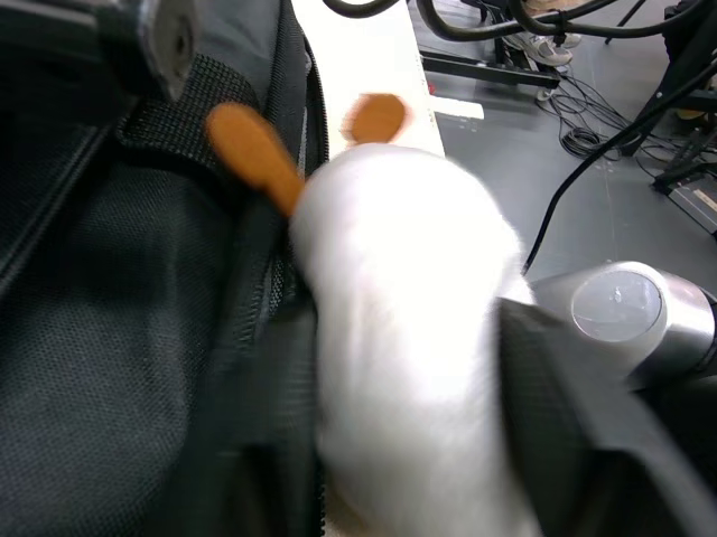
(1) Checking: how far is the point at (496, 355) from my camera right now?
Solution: Approx. 8.0 cm.
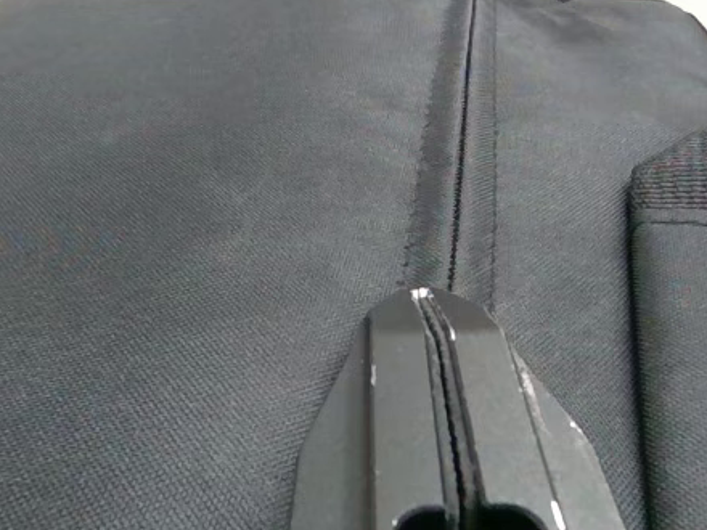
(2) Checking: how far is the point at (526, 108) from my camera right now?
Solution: Approx. 15.2 cm.
